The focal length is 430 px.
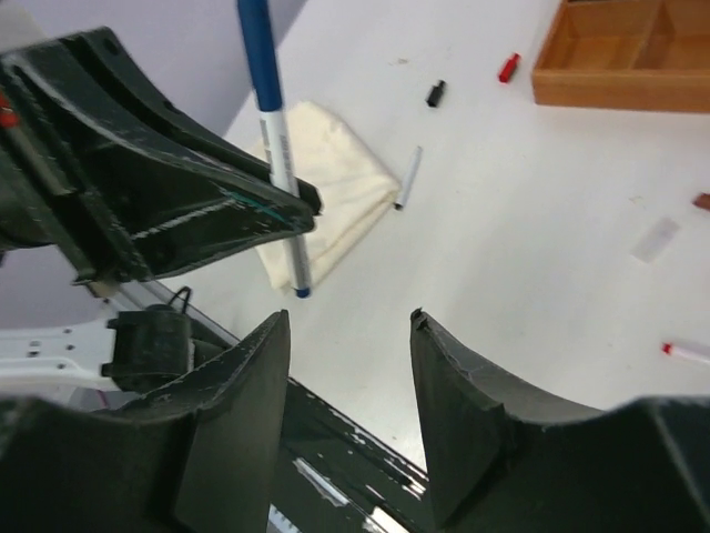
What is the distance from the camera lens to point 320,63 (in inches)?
26.33

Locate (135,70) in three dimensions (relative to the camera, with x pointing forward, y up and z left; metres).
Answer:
(0.187, 0.086, 0.096)

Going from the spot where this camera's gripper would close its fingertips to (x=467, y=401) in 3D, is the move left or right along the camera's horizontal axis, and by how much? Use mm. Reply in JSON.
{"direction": "right", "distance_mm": 21}

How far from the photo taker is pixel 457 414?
81 millimetres

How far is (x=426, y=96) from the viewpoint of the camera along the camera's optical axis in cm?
54.4

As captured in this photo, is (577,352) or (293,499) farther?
(293,499)

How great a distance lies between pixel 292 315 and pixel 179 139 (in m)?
0.352

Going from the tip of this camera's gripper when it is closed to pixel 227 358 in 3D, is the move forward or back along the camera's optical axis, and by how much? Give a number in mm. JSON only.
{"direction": "back", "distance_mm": 49}

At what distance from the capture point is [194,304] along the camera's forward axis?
610mm

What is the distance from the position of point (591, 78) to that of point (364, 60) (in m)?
0.328

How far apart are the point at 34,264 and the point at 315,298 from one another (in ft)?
1.438

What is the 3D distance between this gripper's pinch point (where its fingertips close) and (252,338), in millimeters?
42

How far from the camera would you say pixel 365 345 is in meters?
0.461

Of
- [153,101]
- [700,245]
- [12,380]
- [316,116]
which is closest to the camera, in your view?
[153,101]

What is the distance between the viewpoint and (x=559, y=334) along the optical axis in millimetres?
377

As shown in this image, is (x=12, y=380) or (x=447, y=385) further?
(x=12, y=380)

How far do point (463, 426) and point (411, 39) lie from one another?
2.045 feet

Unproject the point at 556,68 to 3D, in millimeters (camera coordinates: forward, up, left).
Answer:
(454, 211, -213)

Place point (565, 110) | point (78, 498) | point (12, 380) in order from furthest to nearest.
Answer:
point (565, 110), point (12, 380), point (78, 498)

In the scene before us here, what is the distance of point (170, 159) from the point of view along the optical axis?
0.169 meters

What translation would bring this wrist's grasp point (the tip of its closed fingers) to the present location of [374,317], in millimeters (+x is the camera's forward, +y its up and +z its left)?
(319, -36, -23)

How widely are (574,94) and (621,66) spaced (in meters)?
0.062

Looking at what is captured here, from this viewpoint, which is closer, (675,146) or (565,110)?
(675,146)

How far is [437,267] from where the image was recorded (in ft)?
1.490

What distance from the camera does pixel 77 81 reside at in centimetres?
15.7

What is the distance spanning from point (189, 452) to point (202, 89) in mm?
776

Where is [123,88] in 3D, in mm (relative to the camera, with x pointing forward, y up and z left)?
(178, 74, 96)
